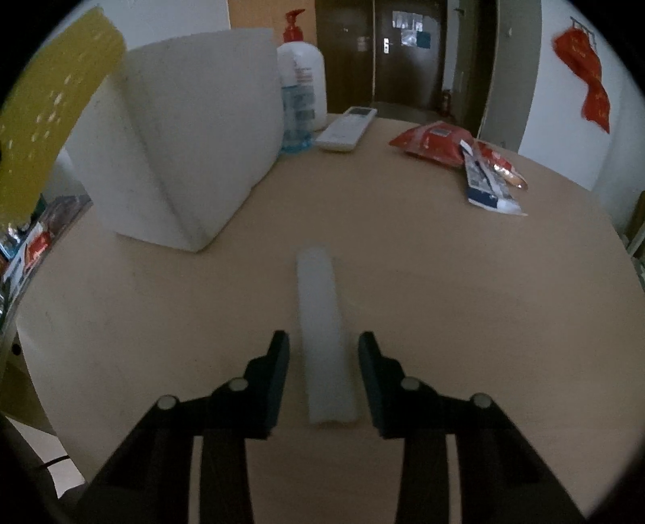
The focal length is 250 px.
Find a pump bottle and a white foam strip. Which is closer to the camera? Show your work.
Pump bottle: at (310, 62), depth ≈ 23.7 cm
White foam strip: at (322, 334), depth ≈ 13.2 cm
Comparison: 13.2 < 23.7
Answer: white foam strip
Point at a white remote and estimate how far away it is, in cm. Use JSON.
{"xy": [347, 128], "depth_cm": 28.7}
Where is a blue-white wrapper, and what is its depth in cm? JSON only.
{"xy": [487, 188], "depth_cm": 20.2}
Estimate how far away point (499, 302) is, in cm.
13.8
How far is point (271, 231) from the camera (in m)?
0.188
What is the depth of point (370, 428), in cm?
10.1
